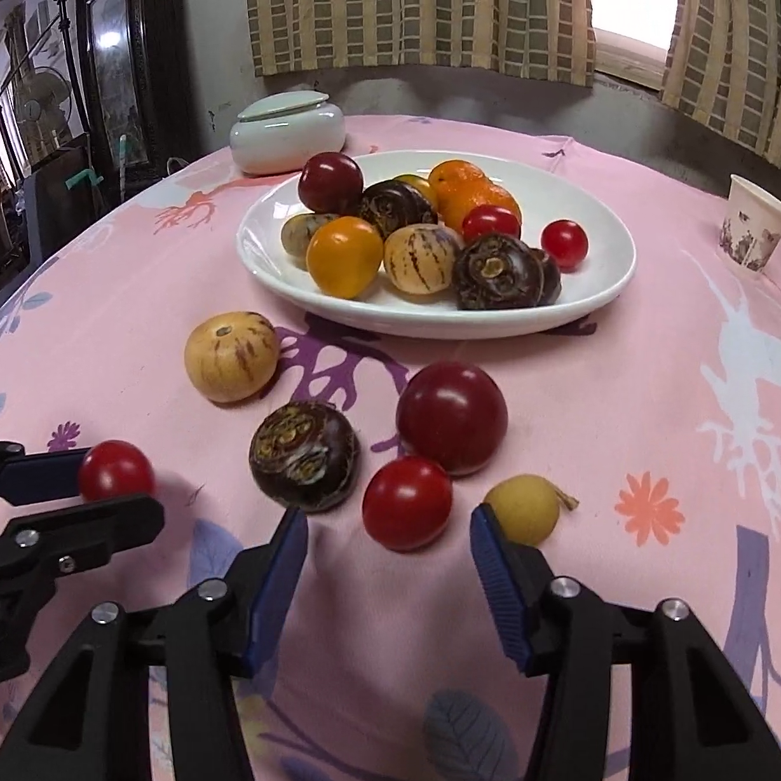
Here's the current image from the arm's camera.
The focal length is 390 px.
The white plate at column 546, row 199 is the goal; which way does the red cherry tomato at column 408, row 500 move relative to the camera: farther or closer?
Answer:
farther
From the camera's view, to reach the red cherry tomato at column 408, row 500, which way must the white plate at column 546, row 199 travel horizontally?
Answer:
left
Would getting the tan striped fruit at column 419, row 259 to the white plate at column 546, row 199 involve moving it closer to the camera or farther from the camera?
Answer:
farther
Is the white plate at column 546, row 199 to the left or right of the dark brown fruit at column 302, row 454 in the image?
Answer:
right
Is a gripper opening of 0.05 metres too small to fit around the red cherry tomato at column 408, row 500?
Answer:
no
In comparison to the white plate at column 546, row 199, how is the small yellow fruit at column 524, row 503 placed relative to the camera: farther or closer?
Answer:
closer
